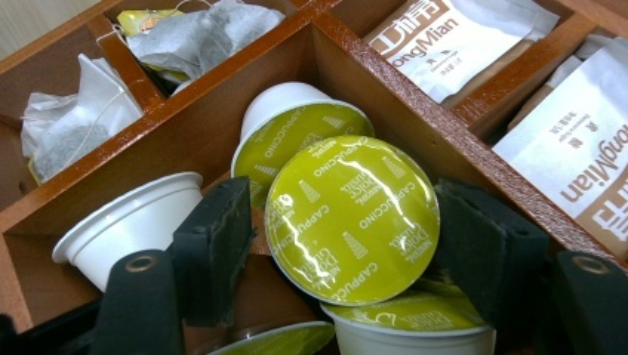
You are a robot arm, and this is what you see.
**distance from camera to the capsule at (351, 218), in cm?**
9.1

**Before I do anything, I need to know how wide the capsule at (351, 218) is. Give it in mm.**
45

